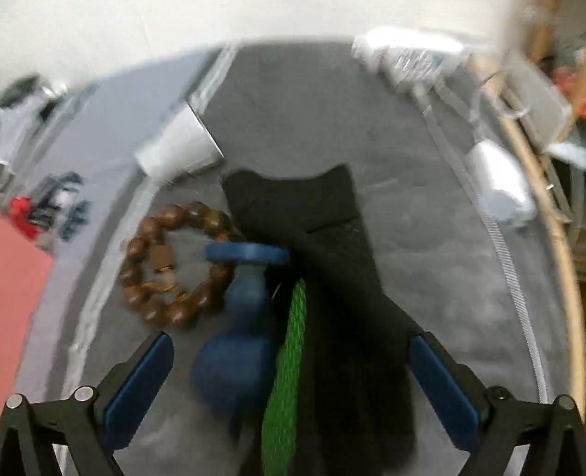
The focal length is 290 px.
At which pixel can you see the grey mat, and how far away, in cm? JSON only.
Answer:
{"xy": [453, 243], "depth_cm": 14.8}

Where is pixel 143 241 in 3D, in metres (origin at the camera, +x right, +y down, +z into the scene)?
(-0.094, 0.001, 0.163)

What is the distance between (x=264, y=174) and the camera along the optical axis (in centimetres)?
18.8

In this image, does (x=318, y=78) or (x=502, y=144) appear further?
(x=318, y=78)

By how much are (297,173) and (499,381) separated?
17.4cm

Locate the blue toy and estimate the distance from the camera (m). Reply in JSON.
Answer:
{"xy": [237, 335], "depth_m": 0.113}

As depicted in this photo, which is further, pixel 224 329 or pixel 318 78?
pixel 318 78

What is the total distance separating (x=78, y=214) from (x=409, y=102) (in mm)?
301

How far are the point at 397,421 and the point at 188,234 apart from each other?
0.510ft

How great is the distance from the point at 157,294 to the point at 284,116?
165 mm

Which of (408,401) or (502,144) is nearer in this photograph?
(408,401)

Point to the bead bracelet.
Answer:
(172,265)

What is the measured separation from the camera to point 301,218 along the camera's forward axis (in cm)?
16.2

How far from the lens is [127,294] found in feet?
0.480

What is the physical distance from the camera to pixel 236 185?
0.601 ft

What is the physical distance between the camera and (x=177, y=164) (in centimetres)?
19.4

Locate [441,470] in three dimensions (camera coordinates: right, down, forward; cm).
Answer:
(7.0, 10.8, 8.7)

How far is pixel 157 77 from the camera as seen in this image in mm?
309

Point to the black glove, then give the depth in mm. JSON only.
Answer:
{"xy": [352, 320], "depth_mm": 124}

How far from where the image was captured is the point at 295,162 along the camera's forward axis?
0.191m

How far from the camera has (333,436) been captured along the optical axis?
0.335 feet
